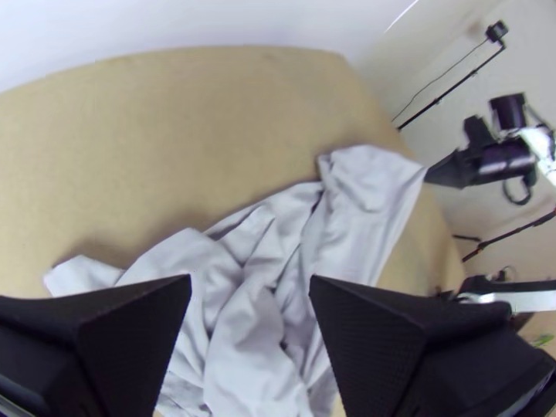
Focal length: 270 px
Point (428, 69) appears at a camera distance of 144.2 cm.
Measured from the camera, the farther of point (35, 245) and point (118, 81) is point (118, 81).
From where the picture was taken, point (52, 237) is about 20.7 cm away.
